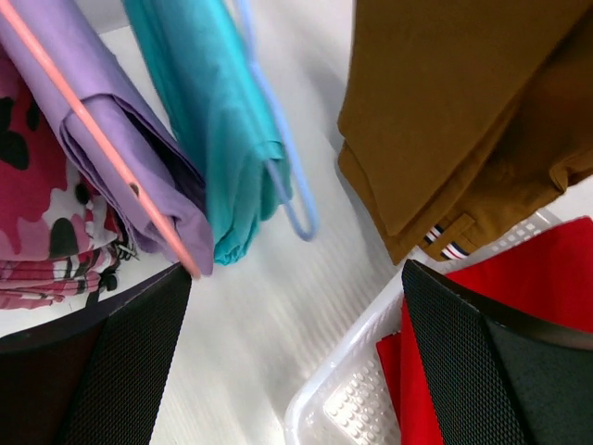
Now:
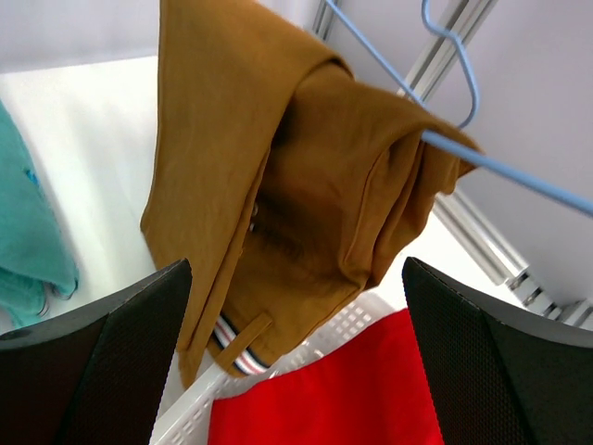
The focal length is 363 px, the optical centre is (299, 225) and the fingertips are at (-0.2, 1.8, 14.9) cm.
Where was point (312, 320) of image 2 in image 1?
[512, 220]
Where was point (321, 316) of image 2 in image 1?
[521, 217]
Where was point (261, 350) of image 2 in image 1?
[465, 243]
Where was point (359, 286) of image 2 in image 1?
[563, 191]
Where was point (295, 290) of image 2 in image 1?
[494, 195]
